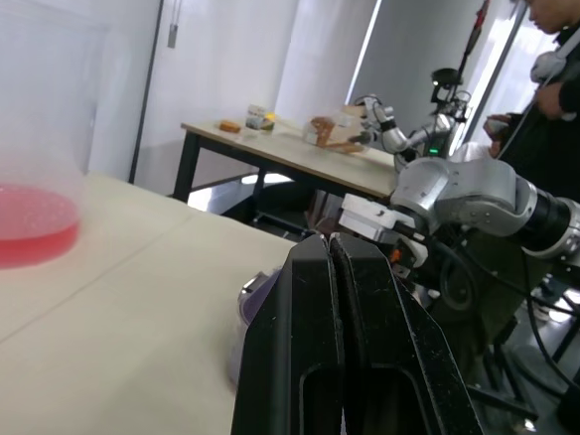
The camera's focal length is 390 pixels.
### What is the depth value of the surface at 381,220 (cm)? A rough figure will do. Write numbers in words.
thirty-three centimetres

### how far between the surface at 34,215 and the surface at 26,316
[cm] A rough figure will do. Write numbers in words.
eleven centimetres

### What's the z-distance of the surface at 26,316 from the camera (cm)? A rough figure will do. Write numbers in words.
thirty-five centimetres

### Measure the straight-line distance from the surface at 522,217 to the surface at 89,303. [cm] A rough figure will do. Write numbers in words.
forty-two centimetres

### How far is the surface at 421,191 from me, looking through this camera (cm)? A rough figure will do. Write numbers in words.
thirty-seven centimetres

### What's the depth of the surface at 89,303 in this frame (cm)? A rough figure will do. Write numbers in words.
thirty-nine centimetres

